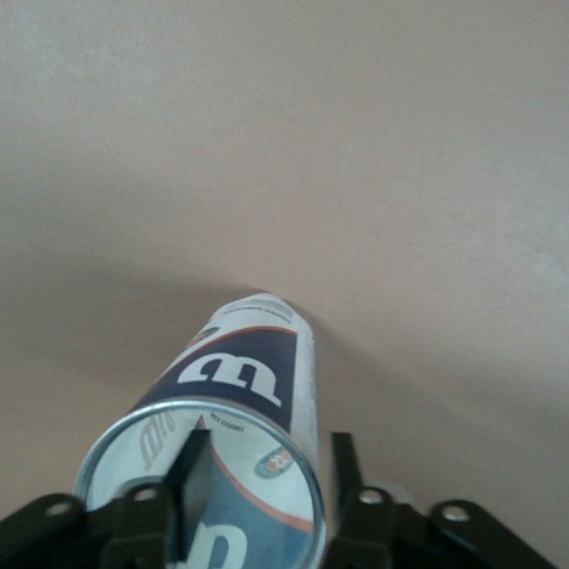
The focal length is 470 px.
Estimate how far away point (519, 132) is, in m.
0.311
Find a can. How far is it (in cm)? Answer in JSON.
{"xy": [240, 383], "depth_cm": 16.6}
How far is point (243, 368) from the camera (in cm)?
17.7
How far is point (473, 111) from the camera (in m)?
0.309
